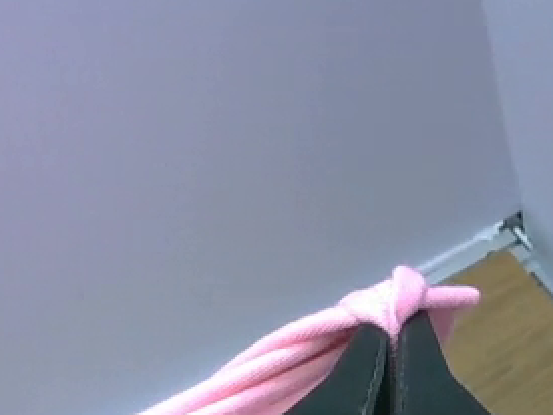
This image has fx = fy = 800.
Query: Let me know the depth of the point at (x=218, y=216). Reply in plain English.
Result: About 744 mm.
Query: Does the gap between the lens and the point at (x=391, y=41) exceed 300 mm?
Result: Yes.
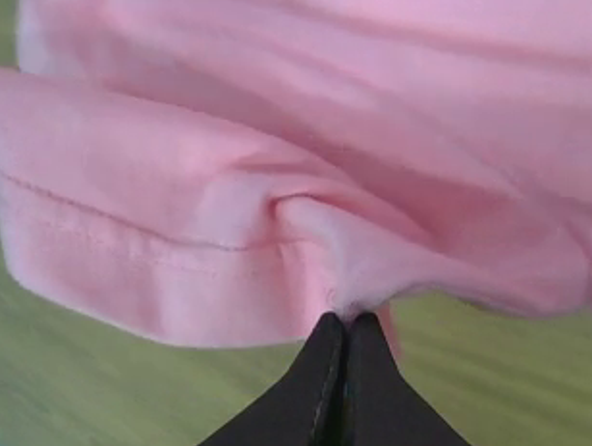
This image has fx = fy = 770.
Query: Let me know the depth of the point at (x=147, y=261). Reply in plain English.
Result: About 184 mm.
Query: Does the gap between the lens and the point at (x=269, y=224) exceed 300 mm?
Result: No.
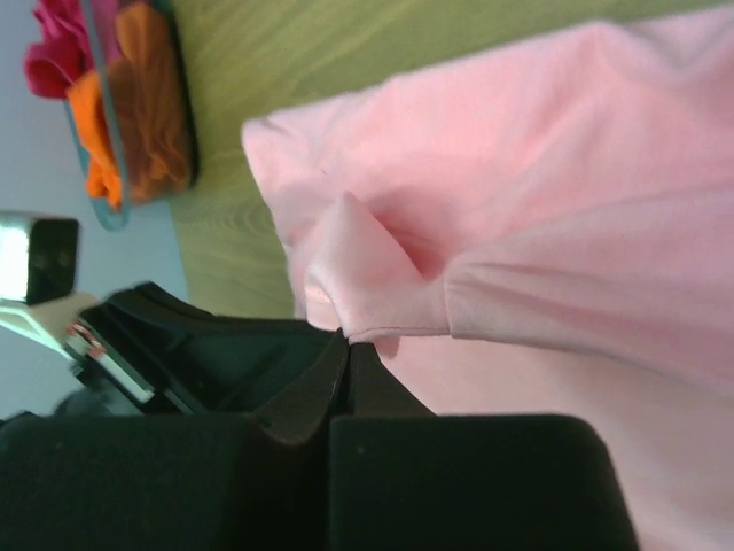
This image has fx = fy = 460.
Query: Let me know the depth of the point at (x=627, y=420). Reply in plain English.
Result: About 146 mm.
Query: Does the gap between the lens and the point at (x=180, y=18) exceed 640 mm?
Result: No.
